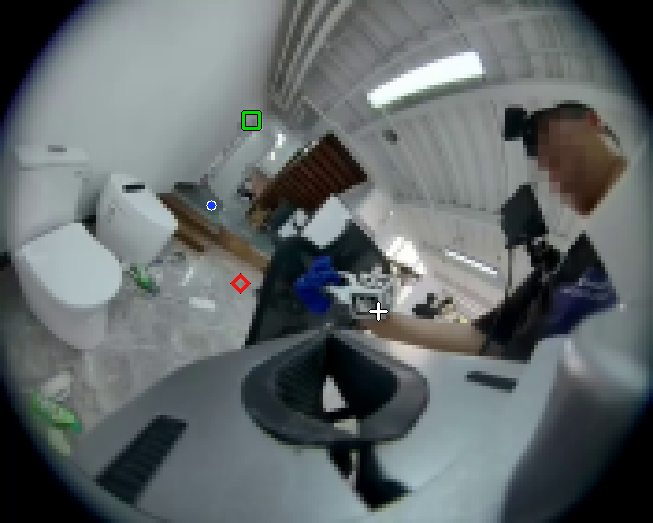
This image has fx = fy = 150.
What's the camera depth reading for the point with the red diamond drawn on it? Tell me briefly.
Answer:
I'd say 5.7 ft.
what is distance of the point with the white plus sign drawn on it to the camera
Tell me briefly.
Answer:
Close to 0.9 ft.
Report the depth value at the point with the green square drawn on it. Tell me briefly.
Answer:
Maybe 7.8 ft.
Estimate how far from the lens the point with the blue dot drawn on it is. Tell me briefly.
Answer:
Its depth is about 7.8 ft.
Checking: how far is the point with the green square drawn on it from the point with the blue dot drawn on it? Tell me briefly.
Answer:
Roughly 6.4 ft.
